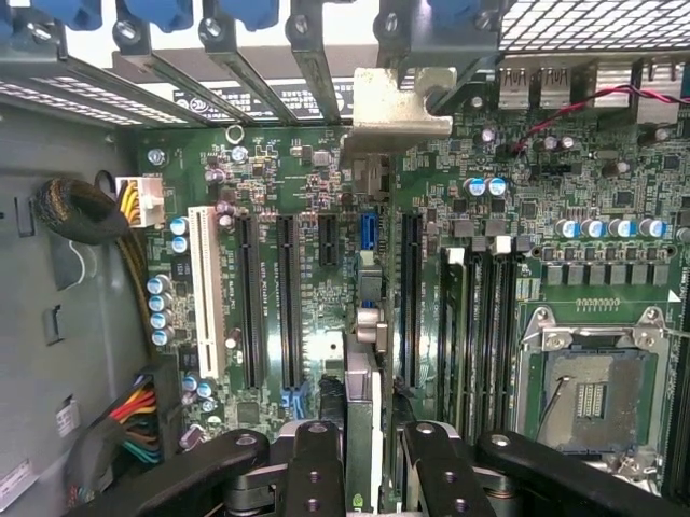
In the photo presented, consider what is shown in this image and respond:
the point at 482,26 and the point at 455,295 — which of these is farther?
the point at 455,295

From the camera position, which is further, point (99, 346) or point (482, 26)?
point (99, 346)

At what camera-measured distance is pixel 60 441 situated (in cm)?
16.8

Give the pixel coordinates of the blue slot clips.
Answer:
[254,14]

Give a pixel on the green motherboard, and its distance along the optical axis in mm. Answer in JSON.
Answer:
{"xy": [322, 183], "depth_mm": 208}

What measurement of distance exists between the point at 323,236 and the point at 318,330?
5.0 cm

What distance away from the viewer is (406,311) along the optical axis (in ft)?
0.704

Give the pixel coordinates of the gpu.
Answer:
(364, 324)

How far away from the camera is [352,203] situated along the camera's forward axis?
0.209 meters

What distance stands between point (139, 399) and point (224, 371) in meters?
0.043

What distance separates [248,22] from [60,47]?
1.88 inches

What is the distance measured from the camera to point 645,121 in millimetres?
173

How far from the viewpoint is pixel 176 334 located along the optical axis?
0.224 meters

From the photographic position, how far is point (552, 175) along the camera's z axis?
0.198 m

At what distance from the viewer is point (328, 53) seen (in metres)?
0.105

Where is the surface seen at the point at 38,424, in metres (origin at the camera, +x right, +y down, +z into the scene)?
(-0.114, 0.060, 0.157)

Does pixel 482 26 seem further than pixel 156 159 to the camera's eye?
No

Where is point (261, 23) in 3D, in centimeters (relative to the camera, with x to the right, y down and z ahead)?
(-1.8, -5.2, 9.1)

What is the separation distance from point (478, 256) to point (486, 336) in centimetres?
4.6

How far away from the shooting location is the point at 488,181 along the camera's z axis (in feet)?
0.654
